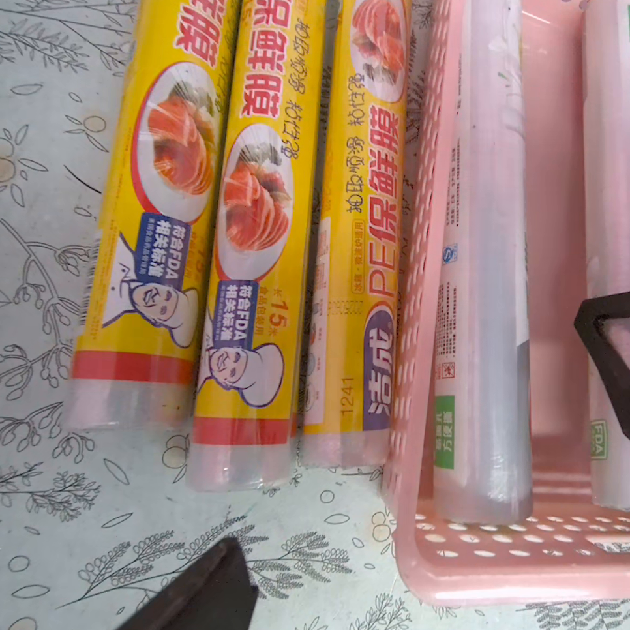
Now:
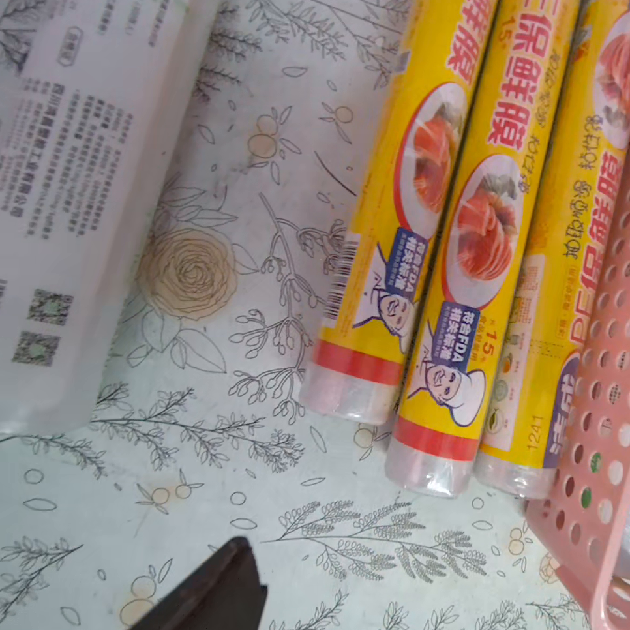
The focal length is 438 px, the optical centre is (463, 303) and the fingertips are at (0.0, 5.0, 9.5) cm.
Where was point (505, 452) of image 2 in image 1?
[321, 424]
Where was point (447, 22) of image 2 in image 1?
[169, 5]
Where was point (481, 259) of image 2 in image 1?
[251, 229]
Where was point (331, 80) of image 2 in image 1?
[74, 92]
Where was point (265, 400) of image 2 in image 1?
[40, 443]
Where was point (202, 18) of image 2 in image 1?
out of view
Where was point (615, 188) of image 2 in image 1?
[394, 140]
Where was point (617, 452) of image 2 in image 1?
[424, 391]
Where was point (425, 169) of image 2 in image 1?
[168, 150]
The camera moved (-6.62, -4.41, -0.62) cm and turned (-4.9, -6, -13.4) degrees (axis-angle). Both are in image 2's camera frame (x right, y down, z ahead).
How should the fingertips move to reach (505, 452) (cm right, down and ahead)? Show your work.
In image 1: (321, 424)
Lens distortion: small
Without the rotation = (321, 424) rotated by (4.9, 6, 13.4) degrees = (353, 353)
Parallax in x = 353 − 505 = -152 px
Pixels from centre = 353 − 463 = -110 px
Depth = (focal length × move right − pixels from centre × move ahead) ÷ parallax = (438 × (-6.62) − (-110) × (-0.62)) ÷ (-152) = (-2899.56 − 68.2) ÷ (-152) = -2967.76 ÷ (-152) = 19.5 cm
Right of the camera ≈ 1.9 cm
Down from the camera ≈ 6.2 cm
Offset = (right, down, depth) − fingertips = (1.9, 6.2, 19.5) − (0.0, 5.0, 9.5) = (1.9, 1.2, 10.0) cm
If I closed now, would that point be between the fingertips? no
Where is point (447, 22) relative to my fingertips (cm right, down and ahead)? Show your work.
In image 1: (169, 5)
Lens distortion: small
Without the rotation = (169, 5) rotated by (4.9, 6, 13.4) degrees = (294, -91)
Parallax in x = 294 − 447 = -153 px
Pixels from centre = 294 − 463 = -169 px
Depth = (focal length × move right − pixels from centre × move ahead) ÷ parallax = (438 × (-6.62) − (-169) × (-0.62)) ÷ (-153) = (-2899.56 − 104.78) ÷ (-153) = -3004.34 ÷ (-153) = 19.6 cm
Right of the camera ≈ -0.7 cm
Down from the camera ≈ -11.8 cm
Offset = (right, down, depth) − fingertips = (-0.7, -11.8, 19.6) − (0.0, 5.0, 9.5) = (-0.7, -16.8, 10.1) cm
If I closed now, would that point be between the fingertips? no
